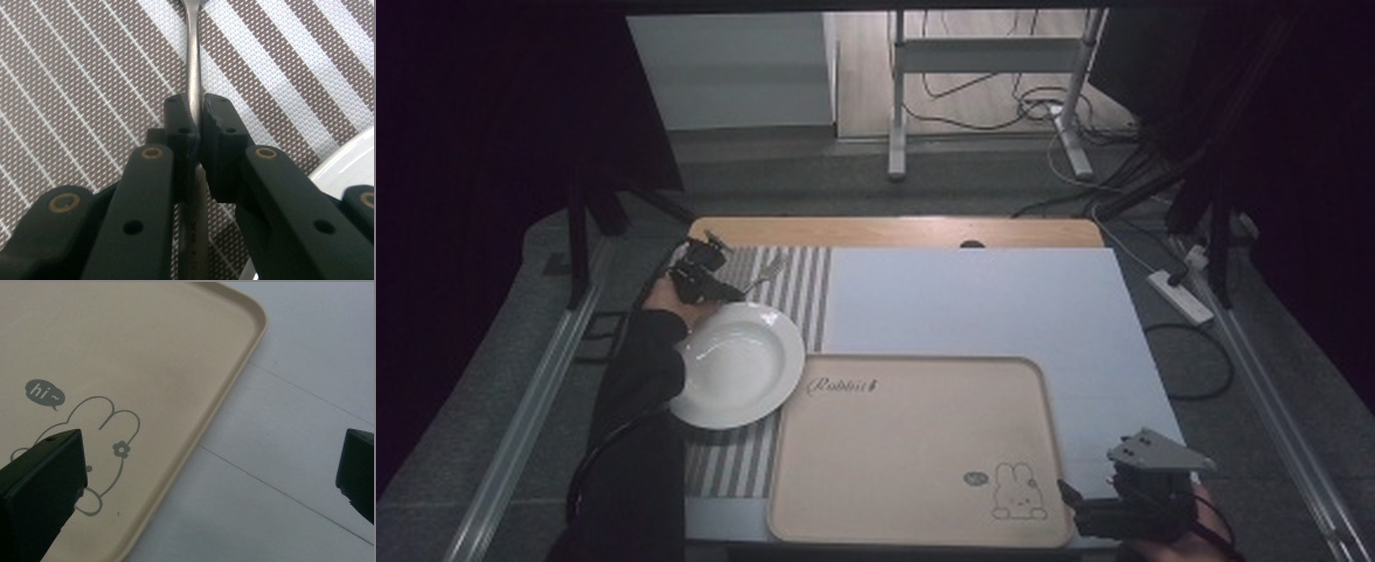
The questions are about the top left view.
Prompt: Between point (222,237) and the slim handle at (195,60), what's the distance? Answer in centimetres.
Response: 7.4 centimetres

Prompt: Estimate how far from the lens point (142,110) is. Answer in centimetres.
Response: 10.5 centimetres

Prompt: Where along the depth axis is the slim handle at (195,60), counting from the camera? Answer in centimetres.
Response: 10.7 centimetres

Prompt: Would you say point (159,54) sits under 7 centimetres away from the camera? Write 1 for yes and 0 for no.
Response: 0

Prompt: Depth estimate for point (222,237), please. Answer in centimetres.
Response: 10.4 centimetres

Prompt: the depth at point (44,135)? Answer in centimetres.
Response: 10.0 centimetres

